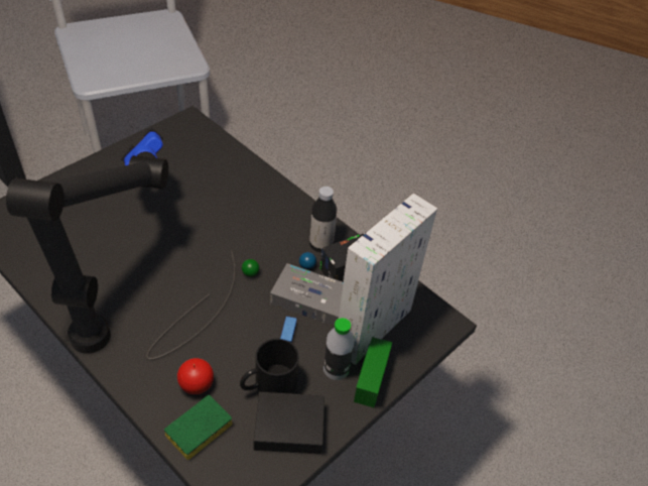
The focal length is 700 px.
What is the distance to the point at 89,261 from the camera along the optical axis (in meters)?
1.55

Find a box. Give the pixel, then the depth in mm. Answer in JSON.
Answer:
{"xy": [385, 272], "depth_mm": 1253}

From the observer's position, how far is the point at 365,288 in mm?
1239

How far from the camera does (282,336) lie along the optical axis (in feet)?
4.70

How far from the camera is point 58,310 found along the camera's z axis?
1.46 meters

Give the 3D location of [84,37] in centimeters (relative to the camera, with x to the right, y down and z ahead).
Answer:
(-81.1, -69.4, 240.4)

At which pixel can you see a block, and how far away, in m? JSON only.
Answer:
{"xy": [372, 372], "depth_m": 1.342}

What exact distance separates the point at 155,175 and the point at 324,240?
1.360 ft

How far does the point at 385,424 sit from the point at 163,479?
2.076 feet

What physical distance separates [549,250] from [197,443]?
1.68 meters

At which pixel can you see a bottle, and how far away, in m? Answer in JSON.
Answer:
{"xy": [339, 350], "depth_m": 1.312}

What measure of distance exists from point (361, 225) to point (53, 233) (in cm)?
151.4

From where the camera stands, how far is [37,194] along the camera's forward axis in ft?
3.51

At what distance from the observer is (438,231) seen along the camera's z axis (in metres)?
2.54

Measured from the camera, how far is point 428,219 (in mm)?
1280

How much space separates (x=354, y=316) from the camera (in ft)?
4.31

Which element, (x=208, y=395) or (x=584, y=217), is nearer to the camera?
(x=208, y=395)

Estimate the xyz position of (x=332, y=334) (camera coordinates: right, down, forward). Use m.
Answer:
(0.015, 0.172, 1.313)

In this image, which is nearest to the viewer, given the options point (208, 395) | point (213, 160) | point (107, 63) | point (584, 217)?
point (208, 395)

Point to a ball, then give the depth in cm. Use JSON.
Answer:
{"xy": [250, 267], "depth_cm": 152.6}
